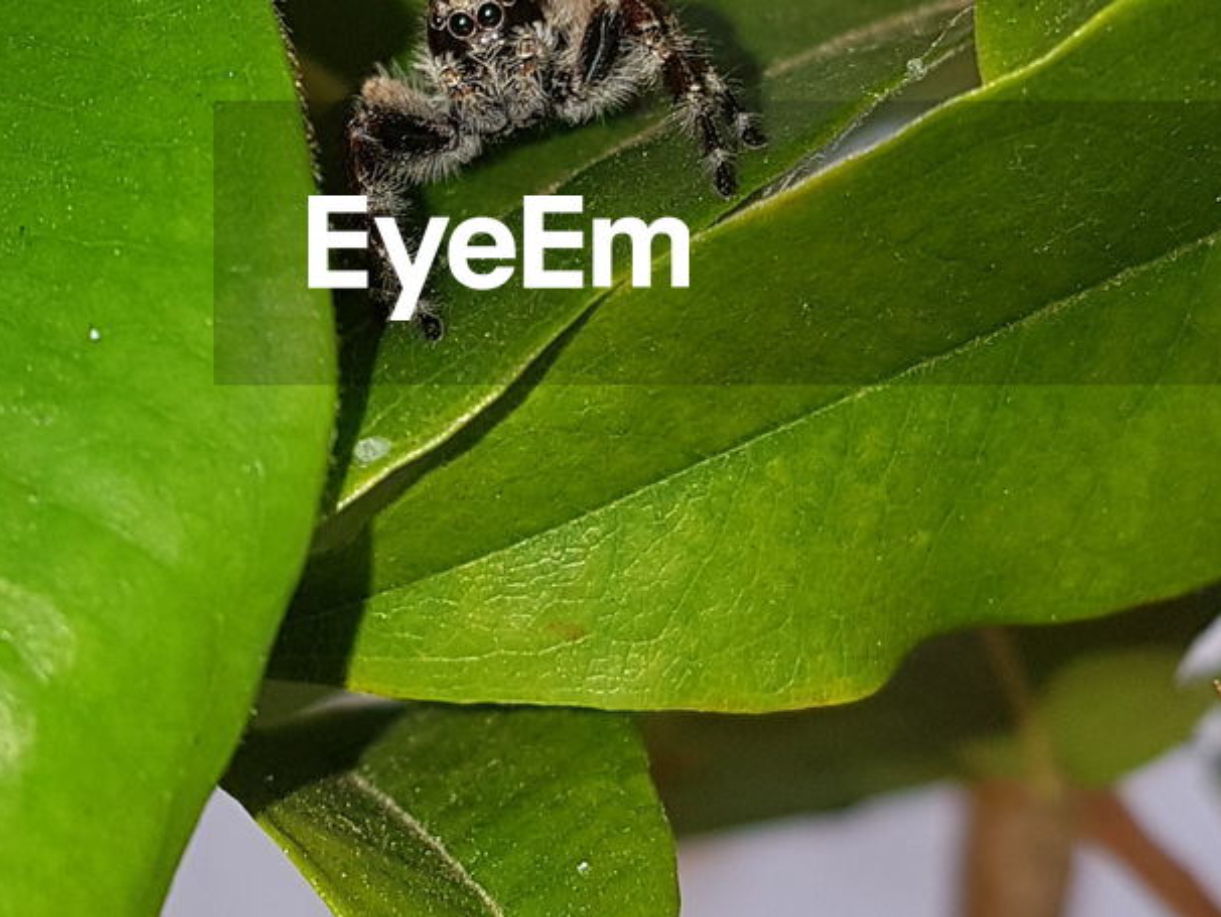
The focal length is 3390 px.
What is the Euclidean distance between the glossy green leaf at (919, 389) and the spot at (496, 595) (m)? Around 0.016 m.
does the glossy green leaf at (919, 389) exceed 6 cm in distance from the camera Yep.
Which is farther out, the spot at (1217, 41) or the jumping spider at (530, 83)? The jumping spider at (530, 83).
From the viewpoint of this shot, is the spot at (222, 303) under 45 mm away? Nope.
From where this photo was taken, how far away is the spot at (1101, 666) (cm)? Around 16.0 cm.
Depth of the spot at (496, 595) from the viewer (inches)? Around 4.5 in.
